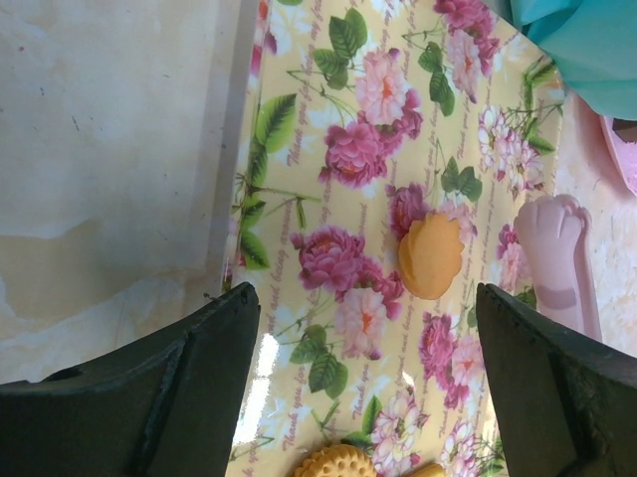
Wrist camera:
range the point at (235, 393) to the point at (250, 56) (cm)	12
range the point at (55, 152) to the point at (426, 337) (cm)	18
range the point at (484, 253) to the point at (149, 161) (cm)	19
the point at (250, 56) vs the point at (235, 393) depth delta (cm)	4
